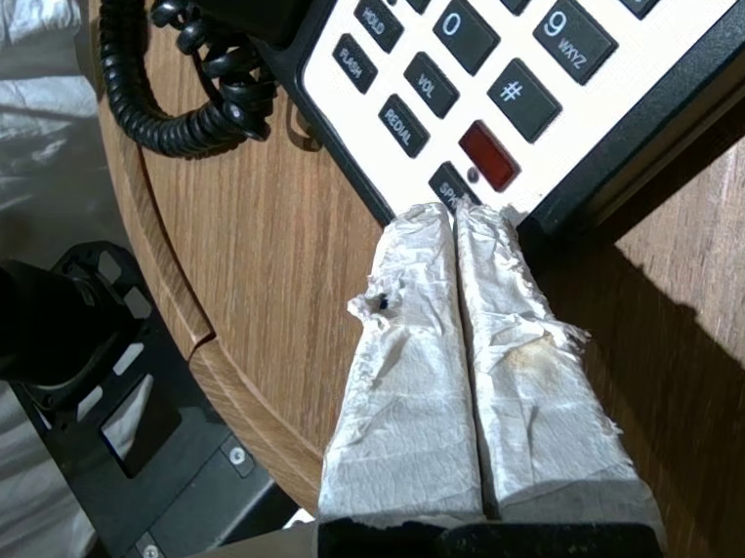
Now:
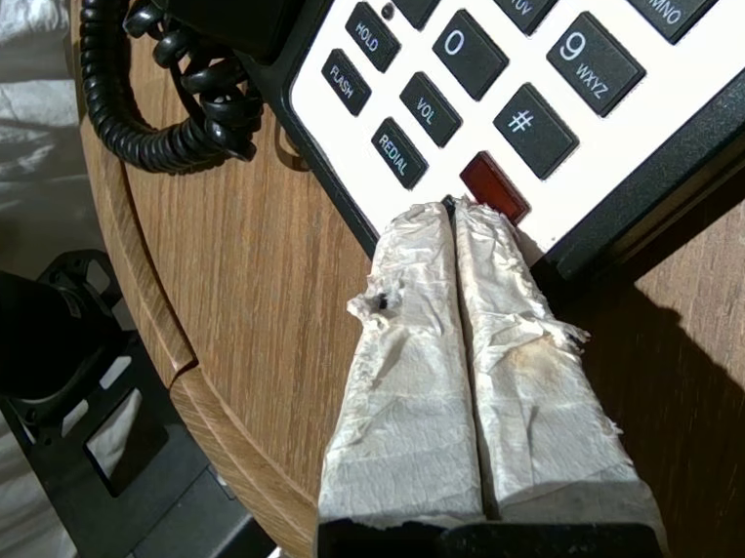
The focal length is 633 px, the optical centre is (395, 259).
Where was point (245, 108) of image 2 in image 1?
[262, 90]
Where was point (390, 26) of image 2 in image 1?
[394, 11]
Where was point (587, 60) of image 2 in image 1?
[567, 36]
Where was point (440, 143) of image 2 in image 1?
[440, 115]
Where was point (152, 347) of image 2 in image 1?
[172, 322]
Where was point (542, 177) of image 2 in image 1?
[530, 140]
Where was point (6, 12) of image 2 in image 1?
[21, 10]
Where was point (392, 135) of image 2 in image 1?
[396, 109]
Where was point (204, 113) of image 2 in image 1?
[222, 96]
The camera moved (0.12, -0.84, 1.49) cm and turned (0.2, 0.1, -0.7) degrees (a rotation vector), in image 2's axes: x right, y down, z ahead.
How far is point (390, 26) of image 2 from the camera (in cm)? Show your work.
Same point in image 1: (394, 11)
Lens distortion: small
Without the rotation = (394, 11) rotated by (-0.2, -0.1, 0.7) degrees = (396, 14)
Disparity in y = 14 - 26 = -12 px
Pixels from centre = 14 - 259 = -245 px
Depth = (focal length * move down - pixels from centre * move ahead) / disparity = (633 * (-0.84) - (-245) * 1.49) / (-12) = (-531.72 - (-365.05)) / (-12) = -166.67 / (-12) = 13.9 cm
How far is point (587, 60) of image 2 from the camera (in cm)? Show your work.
Same point in image 1: (567, 36)
Lens distortion: small
Without the rotation = (567, 36) rotated by (-0.2, -0.1, 0.7) degrees = (568, 41)
Disparity in x = 568 - 587 = -19 px
Pixels from centre = 568 - 395 = 173 px
Depth = (focal length * move right - pixels from centre * move ahead) / disparity = (633 * 0.12 - 173 * 1.49) / (-19) = (75.96 - 257.77) / (-19) = -181.81 / (-19) = 9.6 cm
